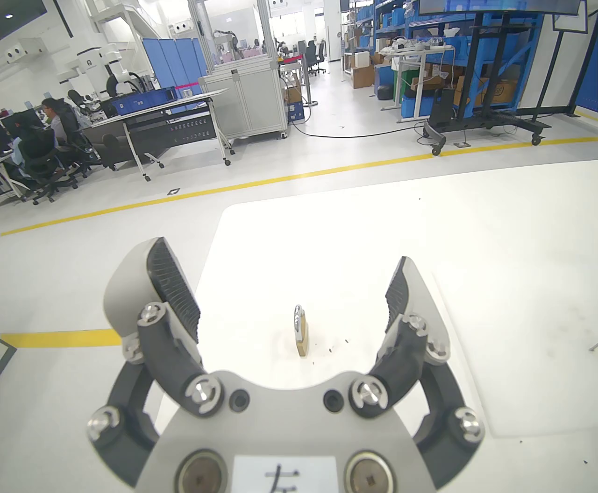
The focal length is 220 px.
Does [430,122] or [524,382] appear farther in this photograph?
[430,122]

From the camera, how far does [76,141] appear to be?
2.778 meters

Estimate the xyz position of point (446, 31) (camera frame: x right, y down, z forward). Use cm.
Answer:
(154.9, -214.0, 200.7)

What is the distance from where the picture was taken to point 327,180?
6.354 feet

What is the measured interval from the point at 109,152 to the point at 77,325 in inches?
101.24

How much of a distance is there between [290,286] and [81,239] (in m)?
2.454

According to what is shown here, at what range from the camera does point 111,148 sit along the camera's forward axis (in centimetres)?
276.0

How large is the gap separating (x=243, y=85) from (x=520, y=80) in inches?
111.83

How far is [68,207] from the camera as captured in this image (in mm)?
2483

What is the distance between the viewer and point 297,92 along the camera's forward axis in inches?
124.88

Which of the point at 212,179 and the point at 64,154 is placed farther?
the point at 64,154

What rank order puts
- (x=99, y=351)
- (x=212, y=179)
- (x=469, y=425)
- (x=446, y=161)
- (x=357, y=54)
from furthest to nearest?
(x=357, y=54) → (x=212, y=179) → (x=446, y=161) → (x=99, y=351) → (x=469, y=425)

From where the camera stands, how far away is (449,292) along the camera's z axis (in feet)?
0.960

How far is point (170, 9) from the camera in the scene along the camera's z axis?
3.308 m

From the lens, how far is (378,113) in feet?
9.787

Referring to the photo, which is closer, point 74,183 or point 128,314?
point 128,314

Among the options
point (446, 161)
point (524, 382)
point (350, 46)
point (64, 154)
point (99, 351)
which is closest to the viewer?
point (524, 382)

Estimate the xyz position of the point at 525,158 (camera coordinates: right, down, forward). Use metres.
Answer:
(1.916, -0.715, 1.678)

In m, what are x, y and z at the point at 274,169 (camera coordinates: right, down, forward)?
(-0.164, -0.790, 2.281)

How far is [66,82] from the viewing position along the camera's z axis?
2.564 metres

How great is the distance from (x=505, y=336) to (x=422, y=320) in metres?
0.265

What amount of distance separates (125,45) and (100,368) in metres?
4.384

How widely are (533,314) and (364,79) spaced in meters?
5.285
